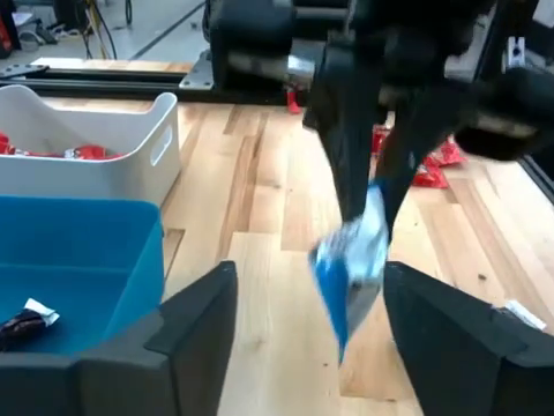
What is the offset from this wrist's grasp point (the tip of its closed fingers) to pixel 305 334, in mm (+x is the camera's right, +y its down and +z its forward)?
(9, 67, 149)

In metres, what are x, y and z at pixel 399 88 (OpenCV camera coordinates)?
(0.063, -0.061, 0.191)

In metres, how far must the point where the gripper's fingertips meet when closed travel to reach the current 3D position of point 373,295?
0.03

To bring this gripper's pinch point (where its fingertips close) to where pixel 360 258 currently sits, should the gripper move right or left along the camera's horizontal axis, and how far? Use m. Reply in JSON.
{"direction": "right", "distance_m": 0.021}

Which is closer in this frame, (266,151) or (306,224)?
(306,224)

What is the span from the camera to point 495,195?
0.39 metres

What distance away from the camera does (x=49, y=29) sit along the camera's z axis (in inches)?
159.97

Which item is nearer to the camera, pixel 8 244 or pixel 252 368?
pixel 252 368

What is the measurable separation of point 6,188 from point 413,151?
1.020 feet

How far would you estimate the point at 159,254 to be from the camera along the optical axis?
26.0 cm

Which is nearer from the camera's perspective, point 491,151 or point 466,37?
point 466,37

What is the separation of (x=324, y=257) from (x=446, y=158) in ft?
1.15

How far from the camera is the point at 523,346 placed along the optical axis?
6.0 cm

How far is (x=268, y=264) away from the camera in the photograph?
0.31 meters

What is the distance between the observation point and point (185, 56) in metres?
3.60

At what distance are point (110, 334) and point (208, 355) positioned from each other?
132 mm

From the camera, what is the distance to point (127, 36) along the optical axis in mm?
3915

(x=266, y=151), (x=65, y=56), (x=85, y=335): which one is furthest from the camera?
(x=65, y=56)

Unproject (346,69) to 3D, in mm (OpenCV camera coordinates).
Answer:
(31, -62, 168)

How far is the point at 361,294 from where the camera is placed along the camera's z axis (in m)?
0.12

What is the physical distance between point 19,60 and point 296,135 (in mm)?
3901

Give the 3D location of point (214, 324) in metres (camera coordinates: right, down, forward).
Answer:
(-0.014, 0.025, 0.080)

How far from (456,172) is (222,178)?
265 millimetres

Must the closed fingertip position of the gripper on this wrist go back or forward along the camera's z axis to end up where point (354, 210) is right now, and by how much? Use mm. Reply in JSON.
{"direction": "forward", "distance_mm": 56}

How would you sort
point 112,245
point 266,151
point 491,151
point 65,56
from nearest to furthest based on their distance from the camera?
point 491,151, point 112,245, point 266,151, point 65,56

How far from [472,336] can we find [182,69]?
0.66 meters

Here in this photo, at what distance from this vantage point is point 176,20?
4.49 metres
